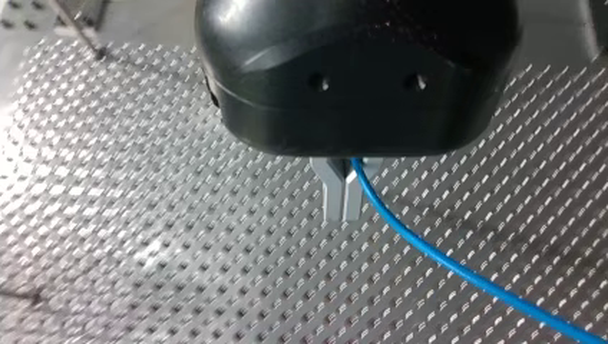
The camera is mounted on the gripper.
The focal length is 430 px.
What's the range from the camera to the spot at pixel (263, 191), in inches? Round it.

~17 inches

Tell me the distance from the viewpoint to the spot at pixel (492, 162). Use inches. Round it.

~18 inches

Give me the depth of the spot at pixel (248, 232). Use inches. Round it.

~17 inches

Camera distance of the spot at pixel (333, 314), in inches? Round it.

~16 inches

